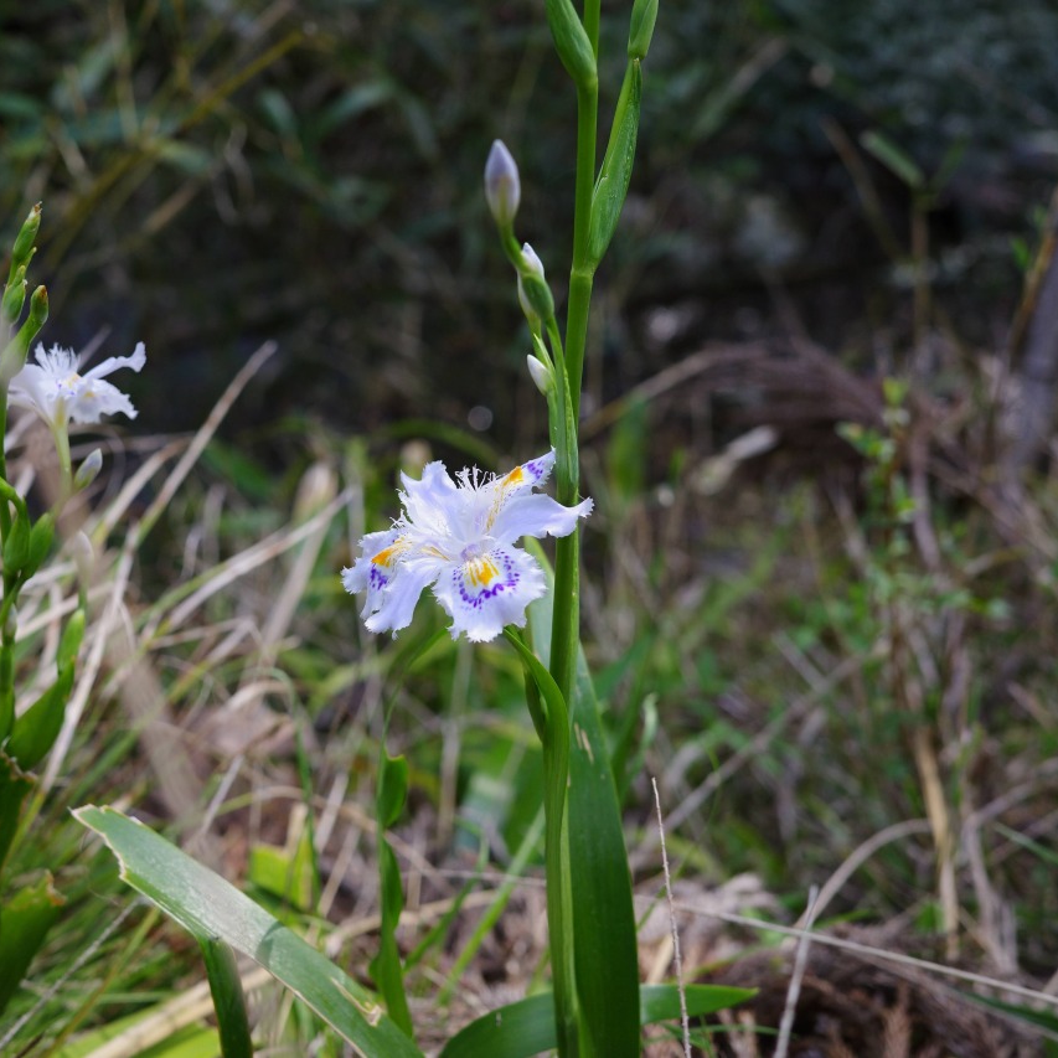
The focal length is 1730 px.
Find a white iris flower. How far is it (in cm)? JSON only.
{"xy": [462, 550], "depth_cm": 39.0}
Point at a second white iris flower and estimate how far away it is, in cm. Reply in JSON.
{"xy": [58, 390], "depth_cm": 41.4}
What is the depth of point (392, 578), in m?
0.39
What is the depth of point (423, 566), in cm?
39.0
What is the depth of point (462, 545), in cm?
39.2
